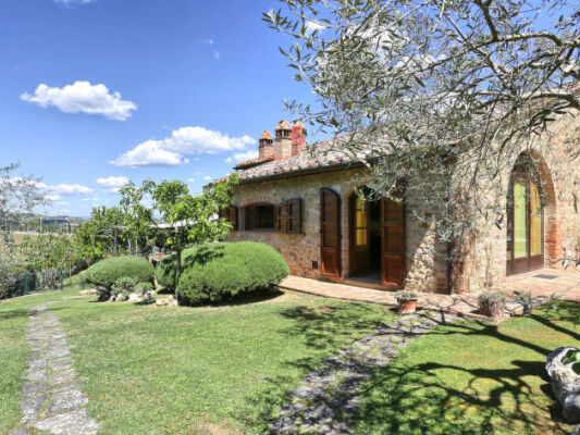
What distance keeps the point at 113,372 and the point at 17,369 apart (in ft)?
4.45

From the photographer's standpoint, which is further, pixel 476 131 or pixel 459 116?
pixel 476 131

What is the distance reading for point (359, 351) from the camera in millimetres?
4716

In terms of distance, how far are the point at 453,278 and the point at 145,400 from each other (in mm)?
6154

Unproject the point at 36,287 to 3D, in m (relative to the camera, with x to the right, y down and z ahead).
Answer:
(-10.95, 3.03, 15.34)

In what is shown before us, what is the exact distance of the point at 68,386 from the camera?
392 cm

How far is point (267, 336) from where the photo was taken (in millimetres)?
5485

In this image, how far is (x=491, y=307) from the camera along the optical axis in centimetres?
577

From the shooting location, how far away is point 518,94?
3.32 m

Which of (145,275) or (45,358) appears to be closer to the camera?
(45,358)

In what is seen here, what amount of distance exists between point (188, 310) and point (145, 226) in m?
2.18

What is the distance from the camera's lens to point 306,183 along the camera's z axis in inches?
415

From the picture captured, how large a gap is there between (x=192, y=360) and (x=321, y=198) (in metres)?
6.28

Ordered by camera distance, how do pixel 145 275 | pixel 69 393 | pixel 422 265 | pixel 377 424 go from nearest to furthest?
1. pixel 377 424
2. pixel 69 393
3. pixel 422 265
4. pixel 145 275

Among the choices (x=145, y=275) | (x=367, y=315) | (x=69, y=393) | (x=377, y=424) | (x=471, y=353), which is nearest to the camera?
(x=377, y=424)

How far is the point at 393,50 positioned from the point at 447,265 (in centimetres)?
520

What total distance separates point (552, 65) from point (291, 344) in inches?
176

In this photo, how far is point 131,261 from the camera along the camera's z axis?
1085cm

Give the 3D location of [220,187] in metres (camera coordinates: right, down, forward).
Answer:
(-1.66, -0.72, 8.41)

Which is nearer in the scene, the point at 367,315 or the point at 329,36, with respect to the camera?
the point at 329,36

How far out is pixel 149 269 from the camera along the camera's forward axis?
11164 millimetres

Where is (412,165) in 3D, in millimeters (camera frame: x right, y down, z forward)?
(1725, -724, 4864)

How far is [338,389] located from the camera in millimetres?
3652
